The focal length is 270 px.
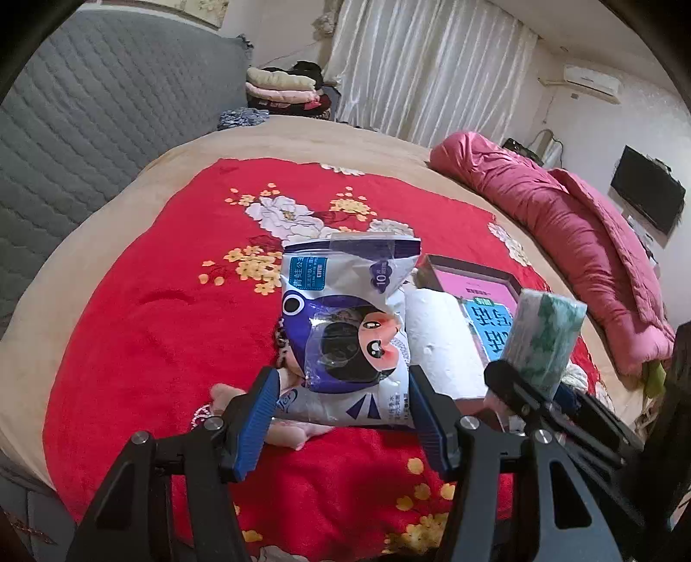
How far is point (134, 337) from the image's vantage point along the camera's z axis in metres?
0.22

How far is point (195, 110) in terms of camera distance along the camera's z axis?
74.3cm

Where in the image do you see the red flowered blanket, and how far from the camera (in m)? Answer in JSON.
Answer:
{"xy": [143, 329], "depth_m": 0.229}

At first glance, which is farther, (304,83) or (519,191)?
(304,83)

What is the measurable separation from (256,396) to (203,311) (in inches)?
8.70

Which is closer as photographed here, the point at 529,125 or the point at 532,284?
the point at 532,284

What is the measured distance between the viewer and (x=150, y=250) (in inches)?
12.07

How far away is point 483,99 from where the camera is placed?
6.652 ft

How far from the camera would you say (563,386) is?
126mm

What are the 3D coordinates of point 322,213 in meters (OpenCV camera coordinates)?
(-0.039, -0.173, 0.497)

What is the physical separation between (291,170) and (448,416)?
0.66 m

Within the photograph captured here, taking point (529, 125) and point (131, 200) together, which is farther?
point (529, 125)

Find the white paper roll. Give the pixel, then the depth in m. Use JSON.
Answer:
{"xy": [441, 346], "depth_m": 0.221}

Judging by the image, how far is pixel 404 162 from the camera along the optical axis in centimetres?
102.3

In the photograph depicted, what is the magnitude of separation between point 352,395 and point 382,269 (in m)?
0.06

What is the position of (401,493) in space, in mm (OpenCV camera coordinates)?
(51, 167, 184)

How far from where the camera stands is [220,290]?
299 millimetres

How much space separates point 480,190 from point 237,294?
110.2 cm

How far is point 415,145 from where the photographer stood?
1.47 metres
